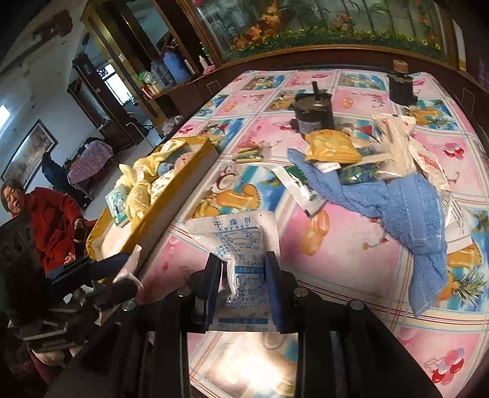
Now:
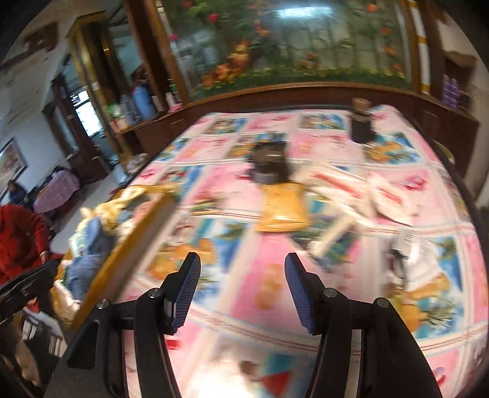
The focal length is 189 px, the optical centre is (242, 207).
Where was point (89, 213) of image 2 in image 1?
[127, 169]
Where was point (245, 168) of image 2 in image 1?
[286, 119]
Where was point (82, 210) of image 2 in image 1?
[120, 166]
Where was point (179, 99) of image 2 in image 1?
[211, 61]
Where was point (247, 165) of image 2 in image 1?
[288, 117]
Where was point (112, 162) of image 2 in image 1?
[146, 127]
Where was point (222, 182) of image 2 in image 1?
[264, 132]
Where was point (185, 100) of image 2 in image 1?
[219, 62]
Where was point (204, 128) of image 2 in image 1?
[242, 85]
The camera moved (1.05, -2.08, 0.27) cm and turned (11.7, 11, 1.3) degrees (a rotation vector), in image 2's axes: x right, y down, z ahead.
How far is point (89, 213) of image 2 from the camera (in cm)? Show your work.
Same point in image 1: (127, 169)
Lens distortion: too large to triangulate
Estimated depth ~ 28.1 cm
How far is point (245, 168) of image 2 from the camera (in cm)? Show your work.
Same point in image 1: (286, 119)
Lens distortion: too large to triangulate
Estimated depth ~ 35.6 cm
